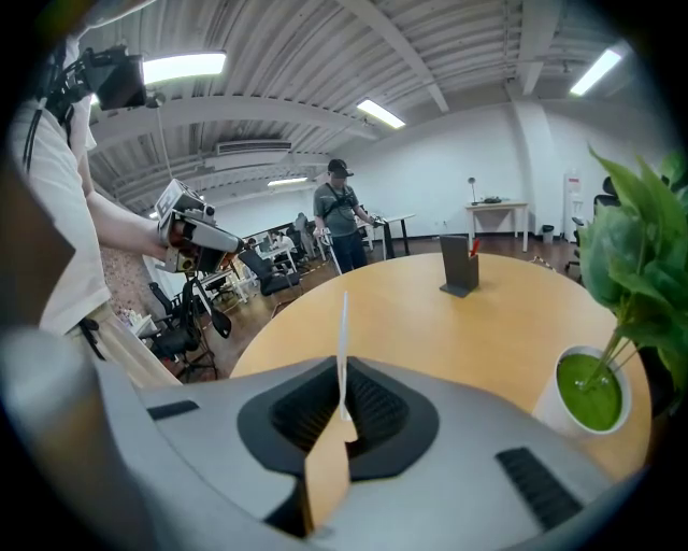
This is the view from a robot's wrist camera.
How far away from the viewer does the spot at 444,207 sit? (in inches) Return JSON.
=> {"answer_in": 121.6}
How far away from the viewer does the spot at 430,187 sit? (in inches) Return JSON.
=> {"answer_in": 121.7}
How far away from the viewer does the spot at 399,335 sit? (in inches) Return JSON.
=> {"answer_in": 13.2}
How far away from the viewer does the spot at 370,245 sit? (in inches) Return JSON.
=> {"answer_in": 155.3}
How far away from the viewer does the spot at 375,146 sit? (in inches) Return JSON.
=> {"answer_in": 132.8}
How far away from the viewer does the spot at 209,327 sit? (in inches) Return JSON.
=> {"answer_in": 93.2}
